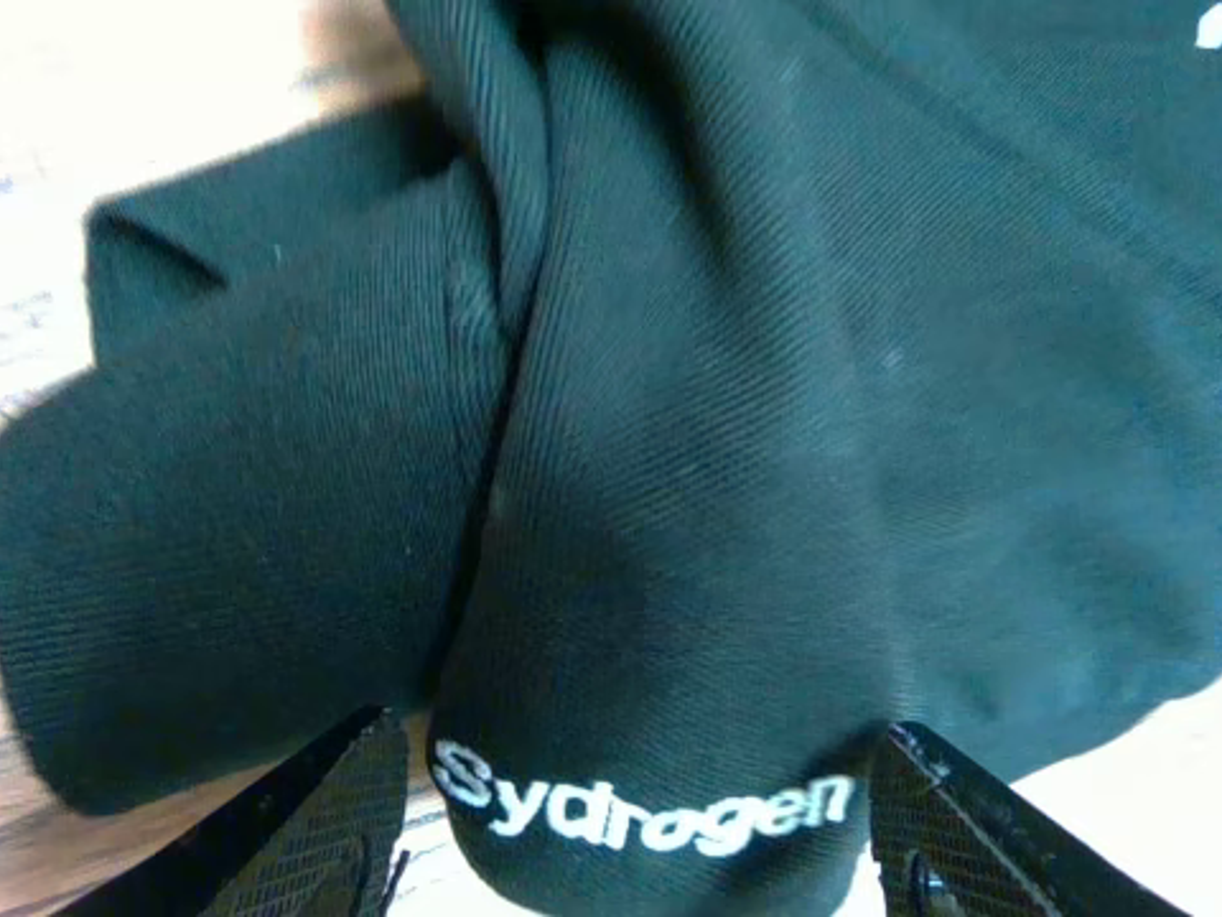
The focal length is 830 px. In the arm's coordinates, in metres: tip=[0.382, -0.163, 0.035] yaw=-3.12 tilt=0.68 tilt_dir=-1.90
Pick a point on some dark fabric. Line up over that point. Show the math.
Dark fabric: pixel (765, 408)
Going straight down, the gripper lands at: (639, 753)
Error right in the picture ≈ 0.006 m
Error up in the picture ≈ 0.036 m
Picture right, in the arm's axes = (cos(yaw), sin(yaw)) = (cos(-3.12), sin(-3.12)) = (-1.000, -0.022)
Picture up, in the arm's axes = (-sin(yaw), cos(yaw)) = (0.022, -1.000)
Move = error right × picture right + error up × picture up = 0.006 × (-1.000, -0.022) + 0.036 × (0.022, -1.000) = (-0.005, -0.036) m
Target = tip + move = (0.382, -0.163) + (-0.005, -0.036) = (0.377, -0.199) m
Distance to move = √((-0.005)² + (-0.036)²) = 0.036 m
Lined up before moving (within 0.02 m)? 0.036 ≥ 0.02, so no
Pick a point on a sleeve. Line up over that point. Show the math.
Sleeve: pixel (227, 487)
Going straight down, the gripper lands at: (639, 753)
Error right in the picture ≈ -0.045 m
Error up in the picture ≈ 0.029 m
Picture right, in the arm's axes = (cos(yaw), sin(yaw)) = (cos(-3.12), sin(-3.12)) = (-1.000, -0.022)
Picture up, in the arm's axes = (-sin(yaw), cos(yaw)) = (0.022, -1.000)
Move = error right × picture right + error up × picture up = -0.045 × (-1.000, -0.022) + 0.029 × (0.022, -1.000) = (0.046, -0.028) m
Target = tip + move = (0.382, -0.163) + (0.046, -0.028) = (0.428, -0.191) m
Distance to move = √(0.046² + (-0.028)²) = 0.054 m
Lined up before moving (within 0.02 m)? 0.054 ≥ 0.02, so no
